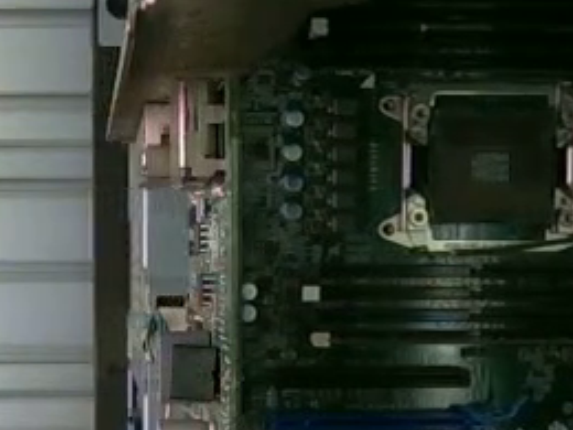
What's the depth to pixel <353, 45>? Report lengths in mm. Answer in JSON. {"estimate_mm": 415}
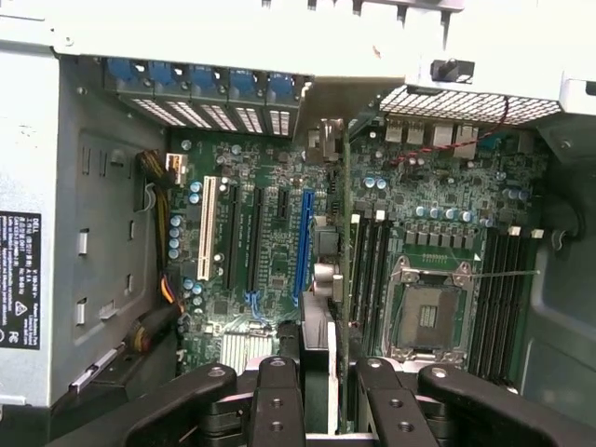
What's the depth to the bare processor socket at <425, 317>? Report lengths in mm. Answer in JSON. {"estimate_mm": 324}
